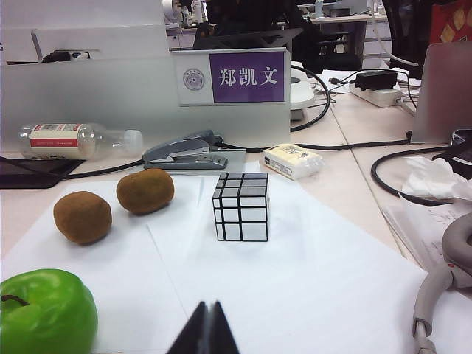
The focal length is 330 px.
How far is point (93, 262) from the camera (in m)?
0.36
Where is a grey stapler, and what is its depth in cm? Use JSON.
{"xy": [187, 153], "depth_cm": 53.7}
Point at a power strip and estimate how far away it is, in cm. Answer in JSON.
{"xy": [384, 99], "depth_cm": 77.4}
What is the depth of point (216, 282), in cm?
32.2
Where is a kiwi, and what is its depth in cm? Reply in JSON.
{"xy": [144, 191], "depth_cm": 41.6}
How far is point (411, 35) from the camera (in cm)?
169.6
